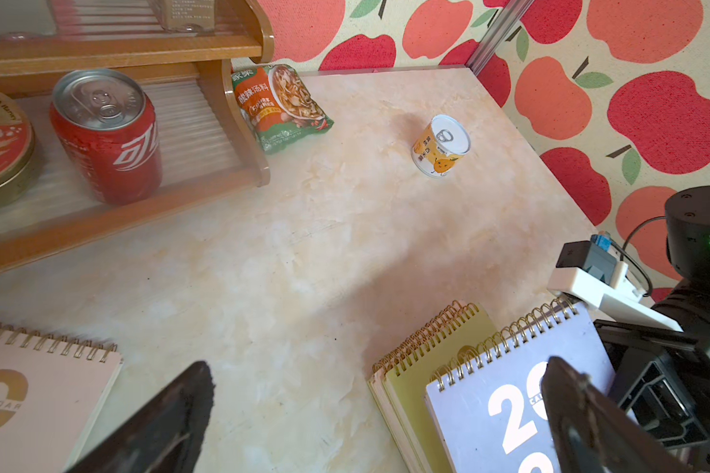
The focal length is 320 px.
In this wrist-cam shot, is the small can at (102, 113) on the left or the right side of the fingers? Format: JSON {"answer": "left"}
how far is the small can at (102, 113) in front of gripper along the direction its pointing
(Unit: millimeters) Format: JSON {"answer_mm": 171}
